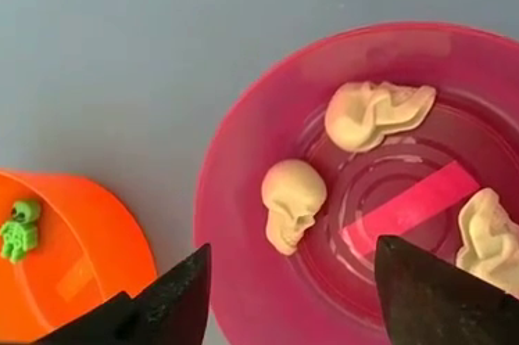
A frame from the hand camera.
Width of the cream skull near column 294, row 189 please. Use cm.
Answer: 2.0 centimetres
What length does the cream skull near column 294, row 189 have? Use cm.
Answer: 3.1 centimetres
